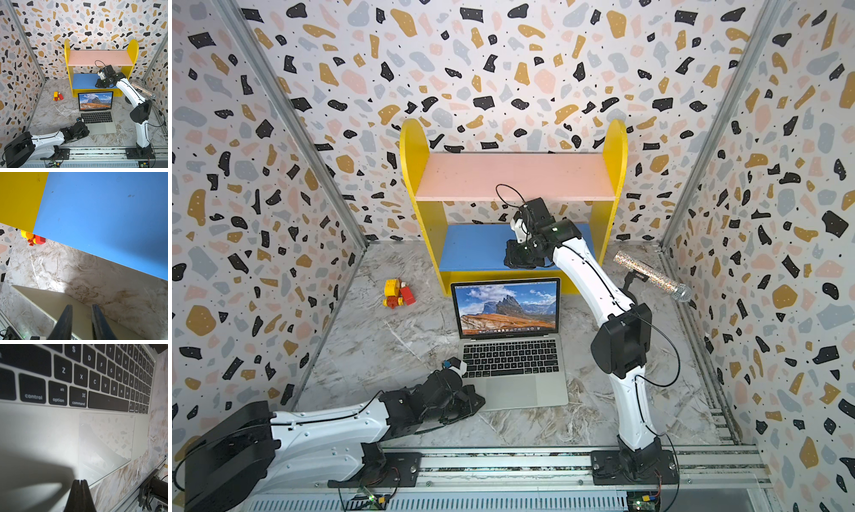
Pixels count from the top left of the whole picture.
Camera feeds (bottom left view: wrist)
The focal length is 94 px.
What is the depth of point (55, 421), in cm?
8.0
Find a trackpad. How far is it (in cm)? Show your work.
Location: (105, 438)
Endpoints: (103, 477), (107, 414)
Apparent size = sqrt((107 - 103)**2 + (477 - 414)**2) = 63 px
Physical size ~ 8.7 cm
Depth = focal length * physical size / apparent size = 94 * 8.7 / 63 = 13.0 cm
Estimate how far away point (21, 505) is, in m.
0.07
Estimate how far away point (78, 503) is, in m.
0.07
